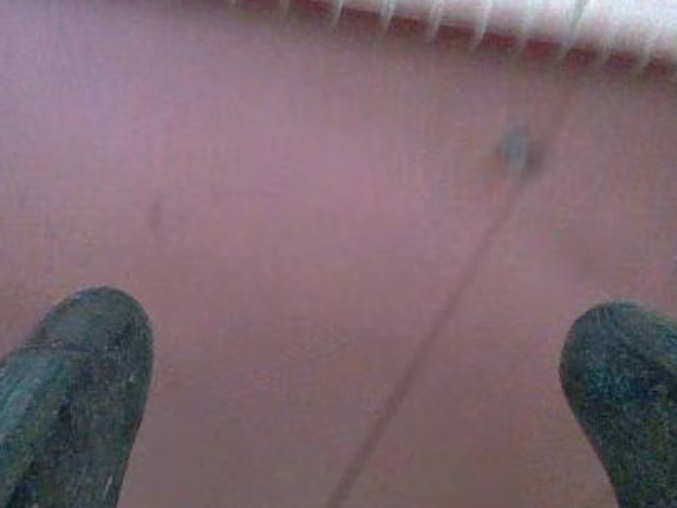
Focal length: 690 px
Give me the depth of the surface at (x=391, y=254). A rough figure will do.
0.45 meters.
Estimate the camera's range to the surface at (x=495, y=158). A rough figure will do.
0.40 meters.
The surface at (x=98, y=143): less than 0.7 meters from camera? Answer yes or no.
Yes.
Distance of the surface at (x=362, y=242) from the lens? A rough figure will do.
0.44 meters.
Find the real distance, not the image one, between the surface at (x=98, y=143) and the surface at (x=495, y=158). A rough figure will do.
0.22 meters.
